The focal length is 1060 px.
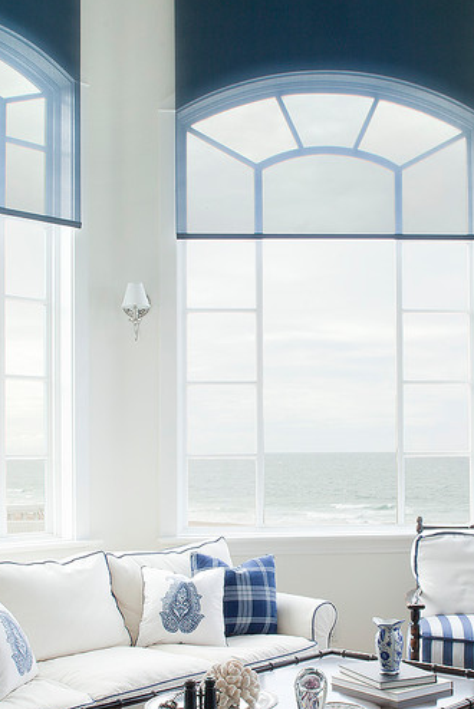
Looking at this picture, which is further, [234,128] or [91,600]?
[234,128]

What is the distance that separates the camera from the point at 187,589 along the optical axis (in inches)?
190

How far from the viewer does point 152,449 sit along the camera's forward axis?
5.77 m

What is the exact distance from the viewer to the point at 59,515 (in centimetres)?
563

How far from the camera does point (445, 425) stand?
19.4ft

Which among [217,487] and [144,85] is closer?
[144,85]

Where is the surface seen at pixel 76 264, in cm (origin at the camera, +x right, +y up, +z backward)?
(-85, 48, -565)

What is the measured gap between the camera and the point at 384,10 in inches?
231

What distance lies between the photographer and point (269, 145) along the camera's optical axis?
5.85m

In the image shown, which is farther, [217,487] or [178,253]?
[217,487]

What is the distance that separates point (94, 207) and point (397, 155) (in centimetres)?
170

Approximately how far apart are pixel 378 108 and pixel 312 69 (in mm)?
430

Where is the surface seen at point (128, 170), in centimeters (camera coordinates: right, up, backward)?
(-60, 102, -584)

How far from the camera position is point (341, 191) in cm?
584

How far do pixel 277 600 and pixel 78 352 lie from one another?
165 cm

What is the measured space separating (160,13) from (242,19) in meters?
0.46

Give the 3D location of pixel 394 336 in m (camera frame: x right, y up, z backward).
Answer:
(0.89, 0.10, -6.00)

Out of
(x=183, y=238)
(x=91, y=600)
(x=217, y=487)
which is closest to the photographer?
(x=91, y=600)

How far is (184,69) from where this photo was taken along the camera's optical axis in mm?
5801

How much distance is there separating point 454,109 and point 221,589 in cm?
292

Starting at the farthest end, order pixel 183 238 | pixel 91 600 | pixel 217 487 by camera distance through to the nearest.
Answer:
pixel 217 487 > pixel 183 238 > pixel 91 600

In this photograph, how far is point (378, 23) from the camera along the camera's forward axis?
5.85 m

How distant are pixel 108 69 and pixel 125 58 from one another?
0.12 metres
